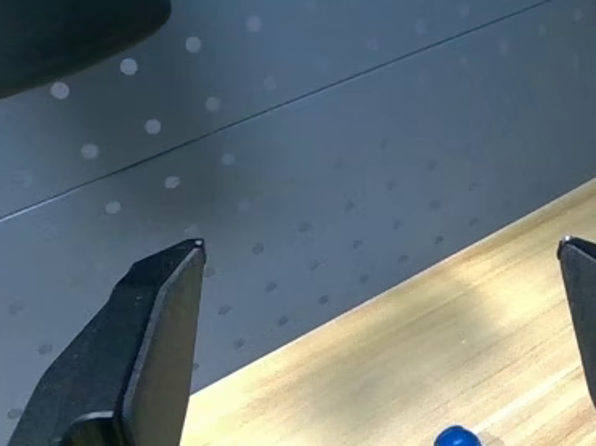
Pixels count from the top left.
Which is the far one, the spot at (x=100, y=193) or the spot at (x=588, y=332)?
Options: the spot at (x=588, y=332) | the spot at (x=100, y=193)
the spot at (x=100, y=193)
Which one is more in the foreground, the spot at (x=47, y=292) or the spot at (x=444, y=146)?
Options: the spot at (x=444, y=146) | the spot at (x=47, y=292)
the spot at (x=47, y=292)
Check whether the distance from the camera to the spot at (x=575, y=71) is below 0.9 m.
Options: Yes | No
Yes
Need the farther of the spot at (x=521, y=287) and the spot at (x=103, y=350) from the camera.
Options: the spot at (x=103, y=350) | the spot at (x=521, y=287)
the spot at (x=521, y=287)
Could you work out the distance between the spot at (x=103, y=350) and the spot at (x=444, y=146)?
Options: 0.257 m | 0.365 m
0.257 m
